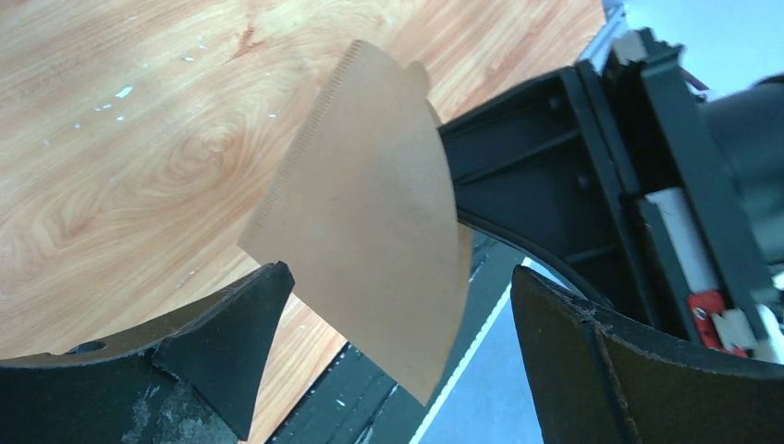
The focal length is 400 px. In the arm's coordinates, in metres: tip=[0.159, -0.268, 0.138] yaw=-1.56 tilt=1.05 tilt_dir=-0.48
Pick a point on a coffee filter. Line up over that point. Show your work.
Coffee filter: at (380, 213)
Going straight down, the gripper lands at: (395, 272)
Offset right in the image: about -0.002 m
Offset up in the image: about 0.022 m
Image right, in the arm's axes = (cos(yaw), sin(yaw)) = (cos(-1.56), sin(-1.56)) = (0.011, -1.000)
Image up, in the arm's axes = (-sin(yaw), cos(yaw)) = (1.000, 0.011)
Move = offset right * image right + offset up * image up = -0.002 * (0.011, -1.000) + 0.022 * (1.000, 0.011) = (0.022, 0.002) m
New position = tip + move = (0.159, -0.268) + (0.022, 0.002) = (0.181, -0.266) m
Length of the move = sqrt(0.022^2 + 0.002^2) = 0.022 m
Lined up before moving (within 0.02 m)? 0.022 >= 0.02, so no
